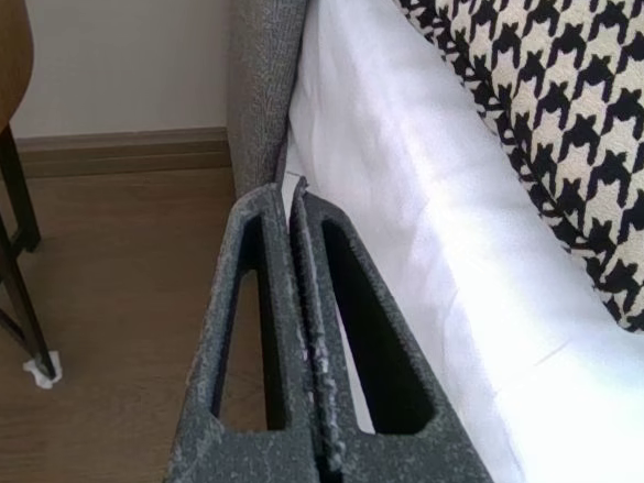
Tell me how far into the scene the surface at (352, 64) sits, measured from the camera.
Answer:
Around 37.8 centimeters
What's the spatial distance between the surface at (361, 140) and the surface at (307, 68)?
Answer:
Around 19.1 centimeters
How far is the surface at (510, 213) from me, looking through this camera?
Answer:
Around 28.7 centimeters
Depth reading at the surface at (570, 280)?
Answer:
Around 26.6 centimeters
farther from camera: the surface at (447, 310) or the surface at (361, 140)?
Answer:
The surface at (361, 140)
